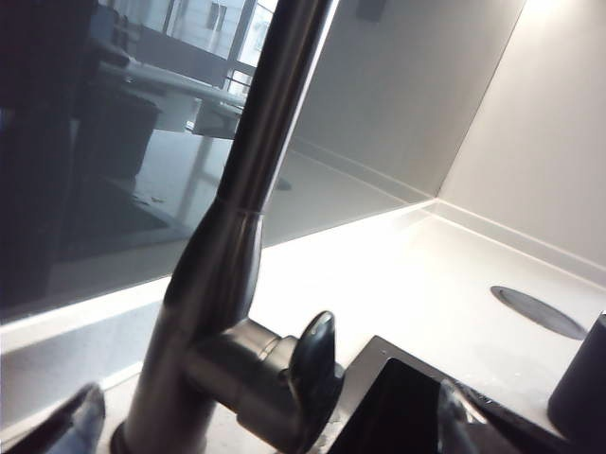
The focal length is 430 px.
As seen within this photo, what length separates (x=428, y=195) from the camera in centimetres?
118.1

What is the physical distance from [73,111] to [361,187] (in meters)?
0.500

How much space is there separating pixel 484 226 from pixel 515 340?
73.8 centimetres

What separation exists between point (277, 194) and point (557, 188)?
39.80 inches

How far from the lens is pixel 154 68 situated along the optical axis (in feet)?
0.762

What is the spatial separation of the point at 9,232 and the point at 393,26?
47.3 centimetres

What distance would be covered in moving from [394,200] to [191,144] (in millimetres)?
640

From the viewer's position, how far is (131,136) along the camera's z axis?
0.236 metres

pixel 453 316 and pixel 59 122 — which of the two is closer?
pixel 59 122

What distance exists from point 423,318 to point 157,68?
0.430 m

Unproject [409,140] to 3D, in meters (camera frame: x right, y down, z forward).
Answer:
(0.179, -0.160, 0.782)

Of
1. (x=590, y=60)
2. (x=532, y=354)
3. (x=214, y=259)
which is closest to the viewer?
(x=214, y=259)

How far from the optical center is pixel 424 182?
1.052 m

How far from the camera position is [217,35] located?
10.32 inches

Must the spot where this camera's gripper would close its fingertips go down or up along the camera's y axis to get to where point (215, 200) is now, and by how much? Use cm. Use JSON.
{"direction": "up", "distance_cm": 5.1}

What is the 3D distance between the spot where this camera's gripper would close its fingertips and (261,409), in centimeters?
9.3

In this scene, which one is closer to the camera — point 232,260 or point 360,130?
point 232,260

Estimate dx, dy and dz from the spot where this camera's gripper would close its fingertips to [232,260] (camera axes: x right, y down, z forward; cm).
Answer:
(-2.6, -2.3, 9.7)

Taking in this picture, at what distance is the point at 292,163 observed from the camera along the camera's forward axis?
1.440ft

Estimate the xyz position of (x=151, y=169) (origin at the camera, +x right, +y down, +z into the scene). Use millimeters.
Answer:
(-96, -35, 259)

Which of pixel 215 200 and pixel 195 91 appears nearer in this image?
pixel 215 200

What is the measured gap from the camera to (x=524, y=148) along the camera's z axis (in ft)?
3.915

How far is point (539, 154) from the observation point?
1.177 m

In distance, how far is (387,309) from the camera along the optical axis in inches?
20.81

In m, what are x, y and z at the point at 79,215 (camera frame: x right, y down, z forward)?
(-0.121, -0.007, 0.226)

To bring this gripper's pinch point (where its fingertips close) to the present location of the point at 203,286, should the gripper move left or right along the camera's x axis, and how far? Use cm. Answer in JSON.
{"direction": "left", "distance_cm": 3.9}

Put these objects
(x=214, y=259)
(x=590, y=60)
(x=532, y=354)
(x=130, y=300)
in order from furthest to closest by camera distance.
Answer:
(x=590, y=60) → (x=532, y=354) → (x=130, y=300) → (x=214, y=259)
